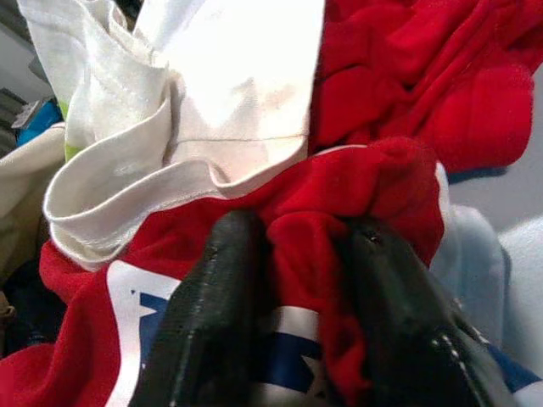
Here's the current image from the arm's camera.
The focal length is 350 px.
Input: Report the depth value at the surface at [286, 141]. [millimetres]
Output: Approx. 108 mm
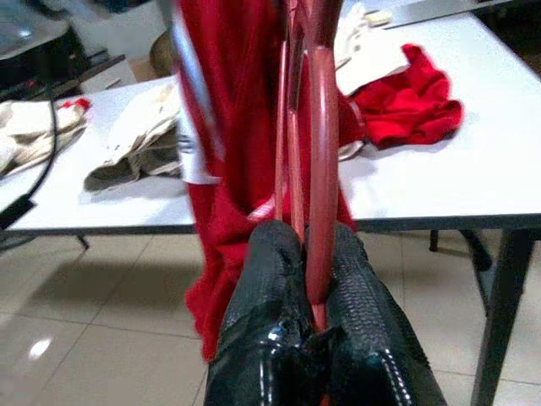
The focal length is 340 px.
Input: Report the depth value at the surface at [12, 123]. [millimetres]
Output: Approx. 762 mm
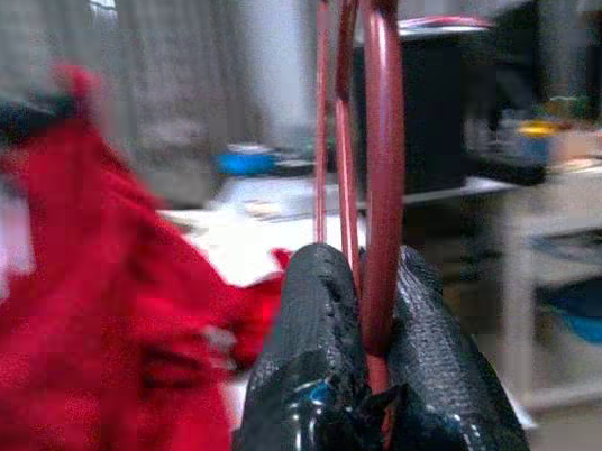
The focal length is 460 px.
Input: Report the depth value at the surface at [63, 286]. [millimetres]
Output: Approx. 317 mm
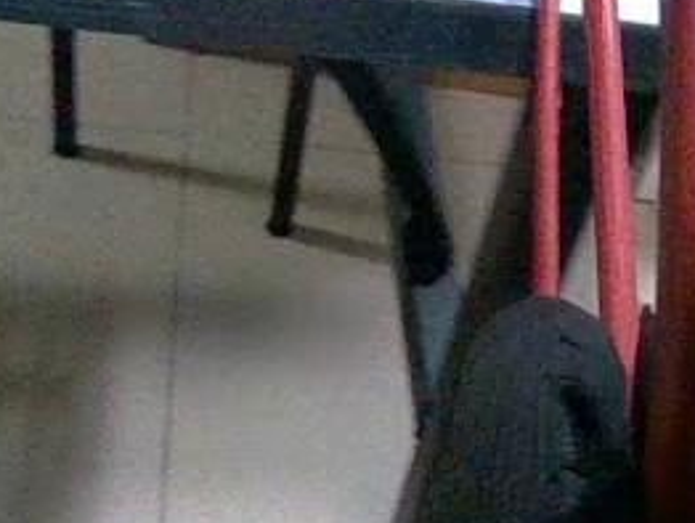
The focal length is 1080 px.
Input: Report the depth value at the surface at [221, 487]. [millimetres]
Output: Approx. 939 mm
